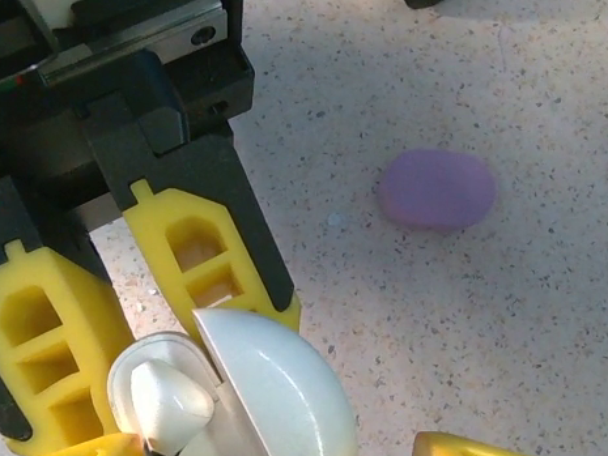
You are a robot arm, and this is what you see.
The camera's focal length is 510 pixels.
Operator: Looking at this photo, what's the depth of the purple pebble located at (441, 191)? Roughly is fine.
Robot: 0.27 m.
Operator: Estimate the physical length of the purple pebble located at (441, 191) from the picture. Roughly is fine.
Robot: 0.06 m.
Operator: What's the grasp width for the purple pebble located at (441, 191)? Roughly is fine.
Robot: 0.04 m.
Operator: depth of the white charging case located at (260, 417)
Roughly is fine.
Robot: 0.09 m.
